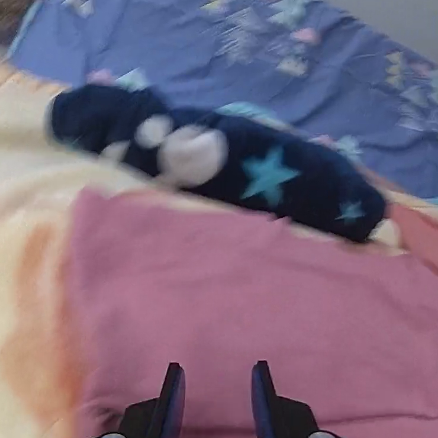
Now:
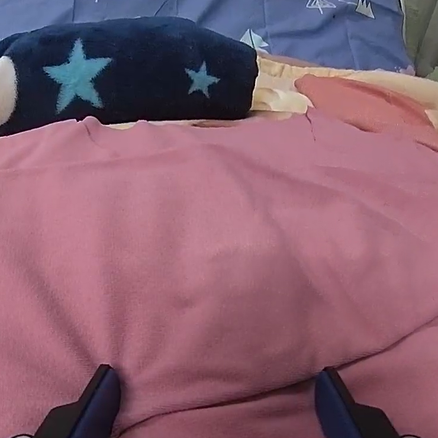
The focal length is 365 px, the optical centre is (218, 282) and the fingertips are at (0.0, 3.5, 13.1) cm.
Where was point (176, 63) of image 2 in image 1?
[342, 194]
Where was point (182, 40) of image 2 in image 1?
[347, 177]
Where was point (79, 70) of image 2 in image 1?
[273, 172]
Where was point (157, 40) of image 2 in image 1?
[331, 172]
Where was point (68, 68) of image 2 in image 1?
[265, 166]
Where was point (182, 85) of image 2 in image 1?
[339, 212]
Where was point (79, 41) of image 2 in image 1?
[279, 149]
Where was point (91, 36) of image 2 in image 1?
[288, 149]
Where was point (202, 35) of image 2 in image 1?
[359, 177]
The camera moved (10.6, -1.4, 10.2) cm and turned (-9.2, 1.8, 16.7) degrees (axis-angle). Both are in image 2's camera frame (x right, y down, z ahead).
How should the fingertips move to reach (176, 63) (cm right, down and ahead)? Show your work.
Same point in image 1: (342, 194)
Lens distortion: too large to triangulate
Estimated depth ≈ 23.6 cm
Right of the camera ≈ -3.1 cm
Down from the camera ≈ -16.4 cm
Offset = (right, down, depth) - fingertips = (-3.1, -16.4, 23.6) - (0.0, 3.5, 13.1) = (-3.1, -19.9, 10.5) cm
Between the fingers? no
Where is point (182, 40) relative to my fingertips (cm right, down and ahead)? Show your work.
Same point in image 1: (347, 177)
Lens distortion: too large to triangulate
Estimated depth ≈ 23.3 cm
Right of the camera ≈ -2.8 cm
Down from the camera ≈ -18.4 cm
Offset = (right, down, depth) - fingertips = (-2.8, -18.4, 23.3) - (0.0, 3.5, 13.1) = (-2.8, -21.9, 10.2) cm
Between the fingers? no
